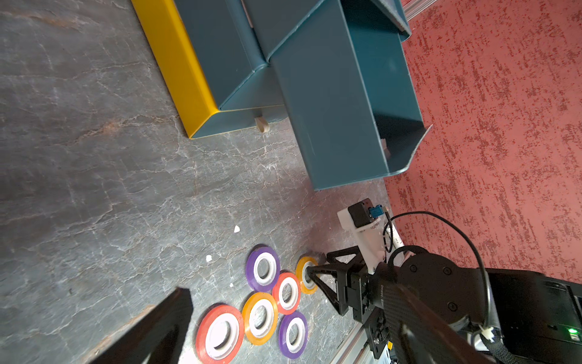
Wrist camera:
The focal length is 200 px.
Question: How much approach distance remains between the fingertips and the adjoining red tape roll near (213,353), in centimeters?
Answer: 5.4 centimeters

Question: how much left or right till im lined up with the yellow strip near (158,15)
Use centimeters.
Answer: left: 13.7 centimeters

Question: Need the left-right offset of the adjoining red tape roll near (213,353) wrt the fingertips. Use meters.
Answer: left: 0.080 meters

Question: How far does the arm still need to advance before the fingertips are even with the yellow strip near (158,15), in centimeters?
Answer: 20.3 centimeters

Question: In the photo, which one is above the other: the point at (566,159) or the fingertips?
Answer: the point at (566,159)

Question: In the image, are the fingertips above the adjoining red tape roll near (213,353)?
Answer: yes

